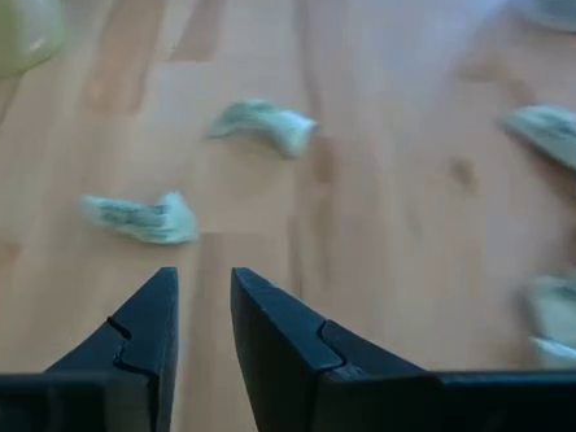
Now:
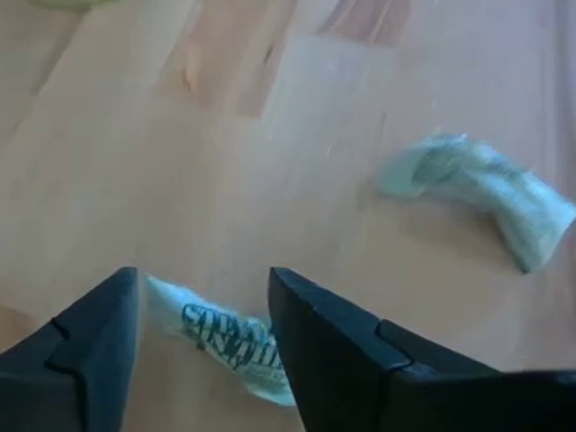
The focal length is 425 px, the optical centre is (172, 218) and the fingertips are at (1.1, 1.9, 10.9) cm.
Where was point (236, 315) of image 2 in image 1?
[130, 203]
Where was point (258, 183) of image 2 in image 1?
[142, 146]
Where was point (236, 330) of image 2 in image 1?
[129, 208]
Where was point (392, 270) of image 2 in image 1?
[218, 172]
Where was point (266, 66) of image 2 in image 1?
[141, 85]
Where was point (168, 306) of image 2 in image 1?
[92, 207]
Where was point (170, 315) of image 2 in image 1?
[93, 211]
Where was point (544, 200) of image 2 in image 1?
[288, 118]
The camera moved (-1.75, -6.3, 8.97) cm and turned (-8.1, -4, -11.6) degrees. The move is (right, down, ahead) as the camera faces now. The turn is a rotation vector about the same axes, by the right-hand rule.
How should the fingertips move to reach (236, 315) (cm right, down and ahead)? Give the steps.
In image 1: (130, 203)
Lens distortion: small
With the camera's turn undone = (130, 203) rotated by (8.1, 4, 11.6) degrees = (169, 137)
Shift in y = 137 - 315 = -178 px
Pixels from centre = 137 - 218 = -81 px
Depth = (focal length * move down - pixels from centre * move ahead) / shift = (425 * (-6.3) - (-81) * 8.97) / (-178) = (-2677.5 - (-726.57)) / (-178) = -1950.93 / (-178) = 11.0 cm
Right of the camera = (x - centre x) * depth / focal length = (236 - 172) * 11.0 / 425 = 1.7 cm
Down from the camera = (y - centre y) * depth / focal length = (315 - 218) * 11.0 / 425 = 2.5 cm
Offset = (right, down, depth) - fingertips = (1.7, 2.5, 11.0) - (1.1, 1.9, 10.9) = (0.6, 0.6, 0.1) cm
Between the fingers? yes
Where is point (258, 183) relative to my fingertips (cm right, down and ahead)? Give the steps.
In image 1: (142, 146)
Lens distortion: small
With the camera's turn undone = (142, 146) rotated by (8.1, 4, 11.6) degrees = (193, 81)
Shift in y = 81 - 183 = -102 px
Pixels from centre = 81 - 218 = -137 px
Depth = (focal length * move down - pixels from centre * move ahead) / shift = (425 * (-6.3) - (-137) * 8.97) / (-102) = (-2677.5 - (-1228.89)) / (-102) = -1448.61 / (-102) = 14.2 cm
Right of the camera = (x - centre x) * depth / focal length = (258 - 172) * 14.2 / 425 = 2.9 cm
Down from the camera = (y - centre y) * depth / focal length = (183 - 218) * 14.2 / 425 = -1.2 cm
Offset = (right, down, depth) - fingertips = (2.9, -1.2, 14.2) - (1.1, 1.9, 10.9) = (1.8, -3.1, 3.3) cm
Between the fingers? no
